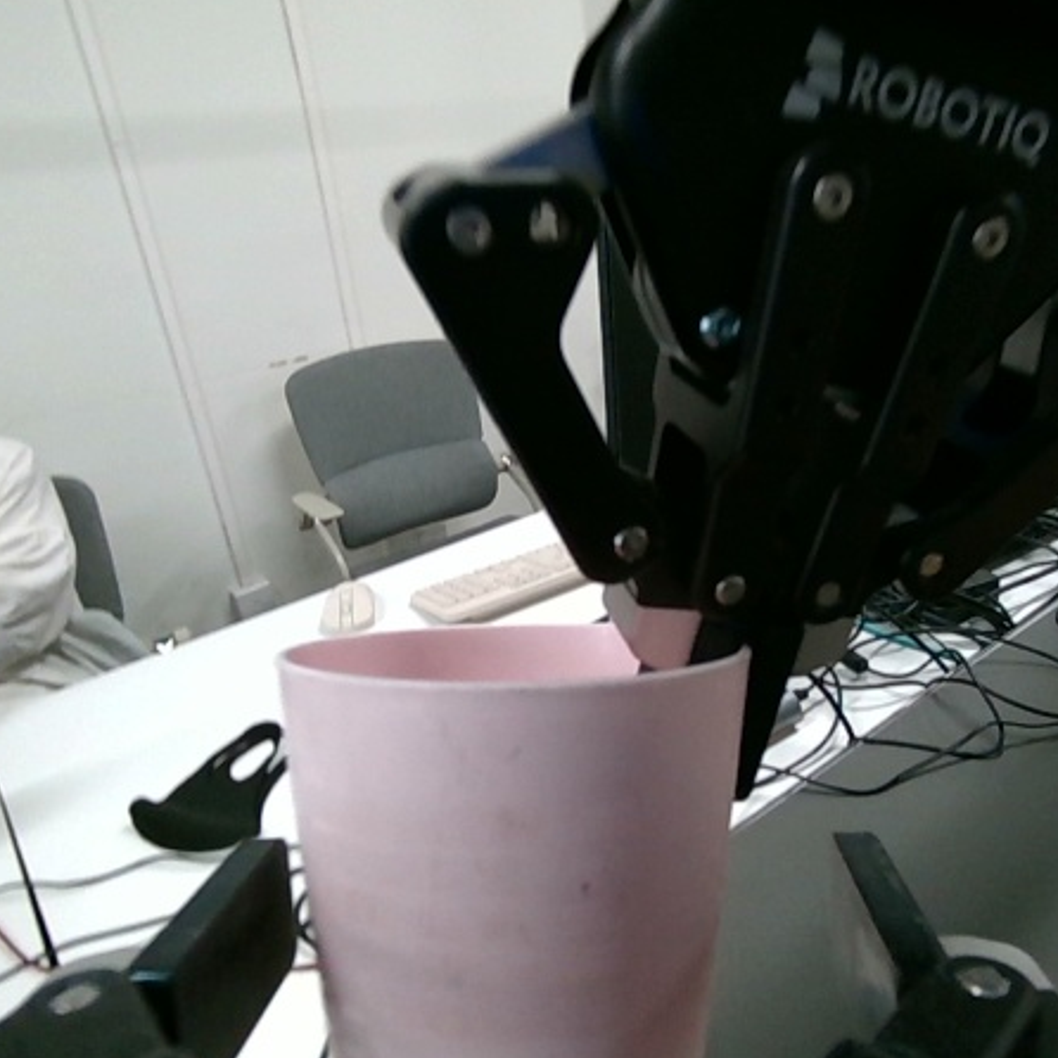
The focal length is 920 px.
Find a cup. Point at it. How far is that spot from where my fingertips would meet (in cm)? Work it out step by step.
Where the fingertips would meet: pixel (564, 893), depth ≈ 16.4 cm
Cup: pixel (508, 881), depth ≈ 11.5 cm
Forward = object depth - fingertip depth = 11.5 - 16.4 = -4.9 cm
Right of the fingertips ≈ -0.4 cm
Down from the fingertips ≈ -2.0 cm
Total distance = √(forward² + right² + down²) = √((-4.9)² + (-0.4)² + (-2.0)²) = 5.3 cm
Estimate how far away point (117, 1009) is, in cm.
10.2
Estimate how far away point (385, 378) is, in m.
2.126
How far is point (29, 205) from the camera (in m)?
1.773
